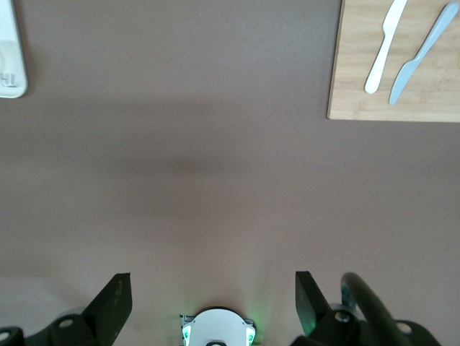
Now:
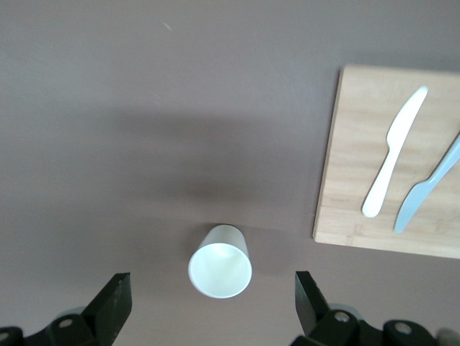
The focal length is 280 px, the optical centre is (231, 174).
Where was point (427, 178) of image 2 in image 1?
[414, 57]
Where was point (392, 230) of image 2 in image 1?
[387, 103]
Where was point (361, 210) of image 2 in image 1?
[364, 89]
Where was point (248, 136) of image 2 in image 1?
[274, 37]
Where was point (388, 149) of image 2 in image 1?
[383, 36]
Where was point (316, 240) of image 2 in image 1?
[330, 117]
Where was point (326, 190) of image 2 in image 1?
[337, 75]
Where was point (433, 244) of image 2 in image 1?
[418, 112]
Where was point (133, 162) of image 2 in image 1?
[184, 68]
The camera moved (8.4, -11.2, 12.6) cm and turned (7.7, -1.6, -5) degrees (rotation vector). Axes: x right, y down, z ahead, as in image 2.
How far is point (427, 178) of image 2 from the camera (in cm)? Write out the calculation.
Same point in image 1: (414, 57)
Lens distortion: small
With the camera's turn undone = (414, 57) rotated by (-7.7, 1.6, 5) degrees = (425, 113)
Disparity in y = 113 - 178 = -65 px
Pixels from centre = 113 - 174 = -61 px
Depth = (focal length * move down - pixels from centre * move ahead) / disparity = (280 * (-11.2) - (-61) * 12.6) / (-65) = (-3136 - (-768.6)) / (-65) = -2367.4 / (-65) = 36.4 cm
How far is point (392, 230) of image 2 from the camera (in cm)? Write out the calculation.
Same point in image 1: (387, 103)
Lens distortion: small
With the camera's turn undone = (387, 103) rotated by (-7.7, 1.6, 5) degrees = (398, 155)
Disparity in y = 155 - 230 = -75 px
Pixels from centre = 155 - 174 = -19 px
Depth = (focal length * move down - pixels from centre * move ahead) / disparity = (280 * (-11.2) - (-19) * 12.6) / (-75) = (-3136 - (-239.4)) / (-75) = -2896.6 / (-75) = 38.6 cm
